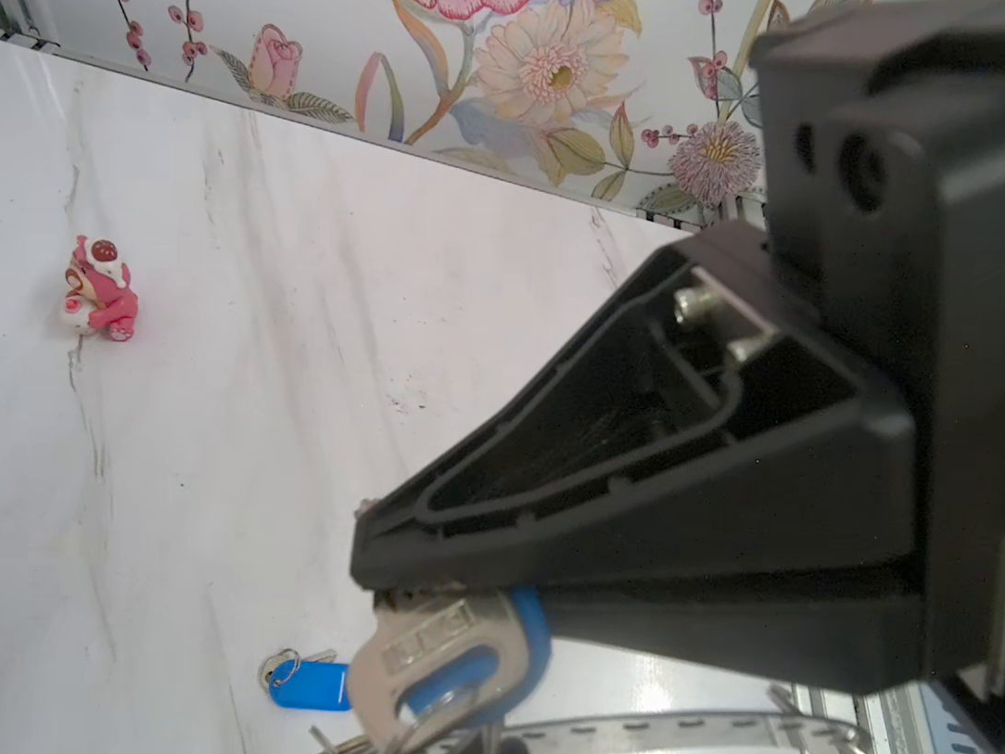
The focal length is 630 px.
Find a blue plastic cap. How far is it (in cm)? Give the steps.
Location: (431, 652)
Endpoints: (348, 698), (544, 617)
Apparent size = √((544 - 348)² + (698 - 617)²) = 212 px
Actual size ≈ 3.0 cm
Distance from the camera = focal length · actual size / apparent size = 630 · 3.0 / 212 = 8.9 cm
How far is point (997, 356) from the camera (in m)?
0.063
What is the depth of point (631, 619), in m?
0.091
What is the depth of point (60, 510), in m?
0.355
